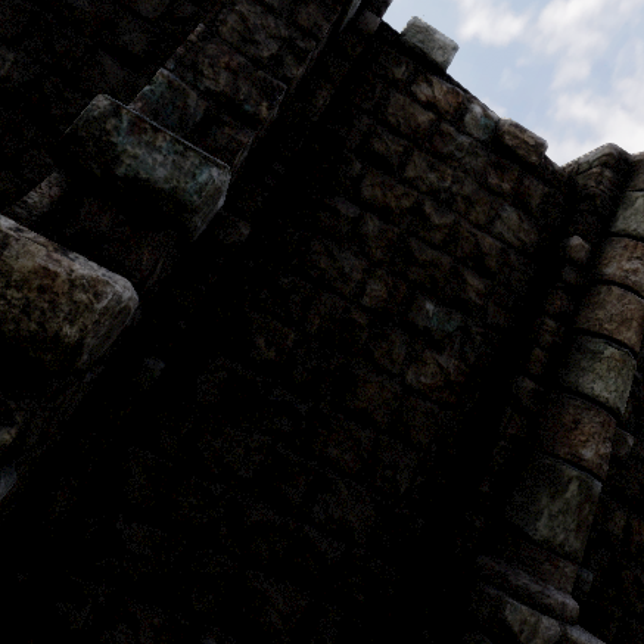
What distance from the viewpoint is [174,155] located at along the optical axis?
257cm

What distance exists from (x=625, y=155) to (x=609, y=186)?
0.51m

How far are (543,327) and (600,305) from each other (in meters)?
0.60

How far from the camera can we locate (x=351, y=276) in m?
4.56

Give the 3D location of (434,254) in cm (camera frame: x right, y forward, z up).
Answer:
(115, 486, 71)

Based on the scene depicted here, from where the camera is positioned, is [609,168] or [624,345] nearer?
[624,345]

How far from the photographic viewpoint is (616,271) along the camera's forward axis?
4.88m

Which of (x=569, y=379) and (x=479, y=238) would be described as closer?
(x=569, y=379)

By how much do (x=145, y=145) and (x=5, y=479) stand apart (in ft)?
5.78

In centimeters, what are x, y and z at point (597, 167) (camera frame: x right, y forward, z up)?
(314, 532, 178)

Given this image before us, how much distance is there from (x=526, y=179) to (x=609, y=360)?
2132 mm

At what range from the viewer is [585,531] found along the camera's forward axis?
4335mm

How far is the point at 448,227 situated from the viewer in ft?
16.2

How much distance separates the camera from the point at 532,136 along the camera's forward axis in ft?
17.3

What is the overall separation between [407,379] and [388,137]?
8.18ft

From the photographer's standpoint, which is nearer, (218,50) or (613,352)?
(218,50)

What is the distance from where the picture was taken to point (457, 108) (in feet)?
16.8

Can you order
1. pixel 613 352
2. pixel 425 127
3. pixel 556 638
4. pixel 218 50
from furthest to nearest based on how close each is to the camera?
pixel 425 127 → pixel 613 352 → pixel 556 638 → pixel 218 50

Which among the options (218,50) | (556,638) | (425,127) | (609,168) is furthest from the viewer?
(609,168)

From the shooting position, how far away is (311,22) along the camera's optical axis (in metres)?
3.46

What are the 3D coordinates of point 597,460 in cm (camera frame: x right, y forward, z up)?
(242, 441, -120)

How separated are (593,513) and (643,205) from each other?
3174mm

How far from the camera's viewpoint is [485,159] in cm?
516
